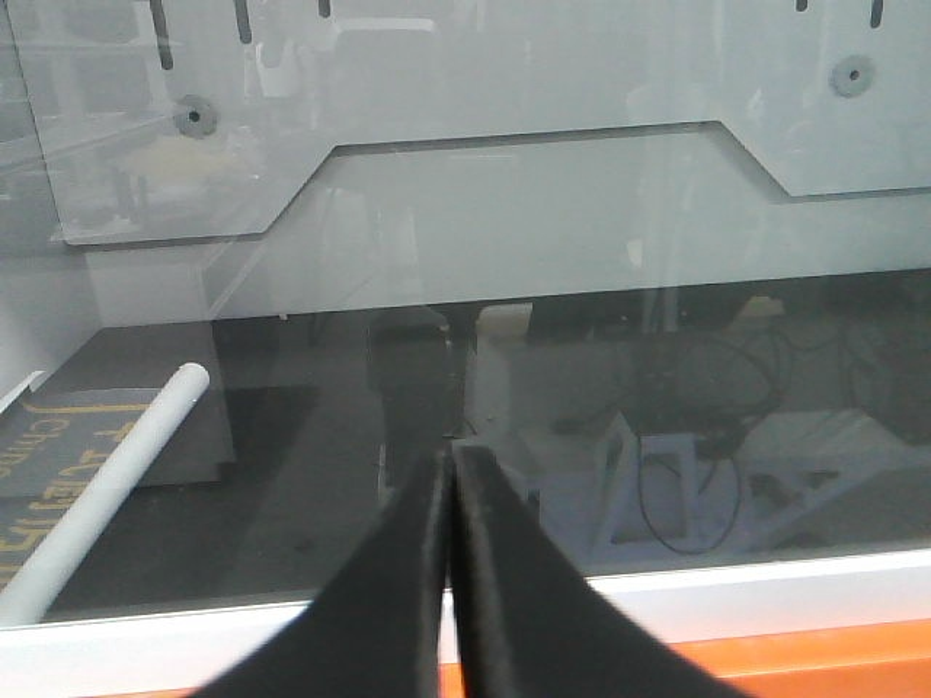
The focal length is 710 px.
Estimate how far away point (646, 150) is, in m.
0.952
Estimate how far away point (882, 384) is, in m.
0.734
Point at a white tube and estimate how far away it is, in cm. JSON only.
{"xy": [26, 596], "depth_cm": 48.7}
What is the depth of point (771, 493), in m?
0.579
